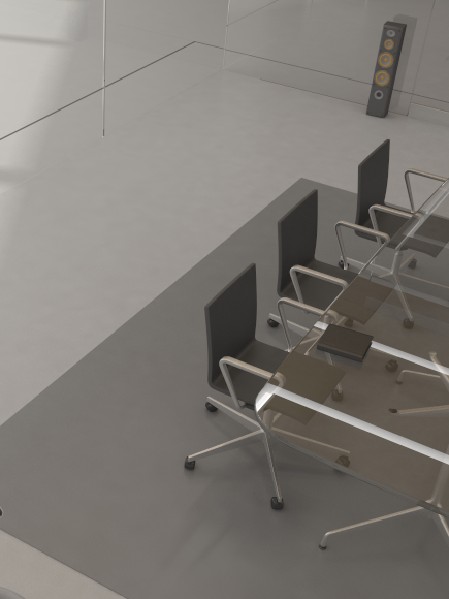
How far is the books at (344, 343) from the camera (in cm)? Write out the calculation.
Edge pixels: (321, 336), (368, 350)
Actual size ≈ 19.4 cm
Apparent size = √((368 − 321)² + (350 − 336)²) = 49 px
Focal length ≈ 920 px
Distance = focal length × actual size / apparent size = 920 × 19.4 / 49 = 364.2 cm
